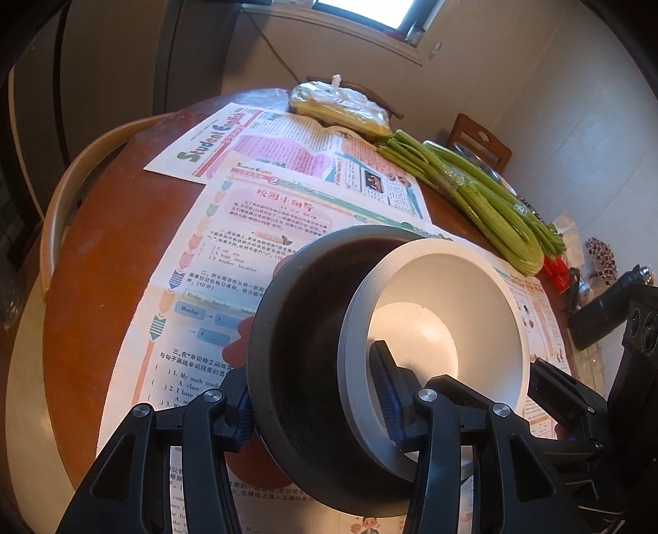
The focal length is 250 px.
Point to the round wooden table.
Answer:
[103, 267]

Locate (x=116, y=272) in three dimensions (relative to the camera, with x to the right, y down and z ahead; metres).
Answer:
(-0.162, -0.007, 0.148)

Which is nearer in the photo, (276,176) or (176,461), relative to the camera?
(176,461)

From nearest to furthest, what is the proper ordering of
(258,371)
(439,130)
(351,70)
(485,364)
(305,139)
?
1. (258,371)
2. (485,364)
3. (305,139)
4. (351,70)
5. (439,130)

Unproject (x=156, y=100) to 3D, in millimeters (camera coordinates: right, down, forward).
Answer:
(-479, -515, 463)

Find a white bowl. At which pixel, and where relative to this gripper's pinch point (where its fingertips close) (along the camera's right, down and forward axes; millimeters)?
(448, 296), offset (69, -26, -1)

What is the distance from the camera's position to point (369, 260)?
0.124 metres

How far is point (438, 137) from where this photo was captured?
1.175 m

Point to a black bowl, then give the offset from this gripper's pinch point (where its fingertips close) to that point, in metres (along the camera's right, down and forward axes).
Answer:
(304, 329), offset (-0.008, -0.015, -0.026)

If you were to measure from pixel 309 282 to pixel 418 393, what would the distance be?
6.2cm

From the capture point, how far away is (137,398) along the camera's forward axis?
0.368ft

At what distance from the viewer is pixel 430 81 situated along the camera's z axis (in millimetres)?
913

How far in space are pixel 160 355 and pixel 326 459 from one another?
12.2cm

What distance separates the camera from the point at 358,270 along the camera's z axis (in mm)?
123

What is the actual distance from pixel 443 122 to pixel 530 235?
3.692 feet

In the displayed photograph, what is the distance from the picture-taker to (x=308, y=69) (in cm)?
90.1

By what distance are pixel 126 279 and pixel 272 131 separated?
298 millimetres

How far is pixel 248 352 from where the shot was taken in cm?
8.7

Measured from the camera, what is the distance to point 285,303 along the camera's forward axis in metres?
0.098

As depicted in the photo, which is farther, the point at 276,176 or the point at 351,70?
the point at 351,70
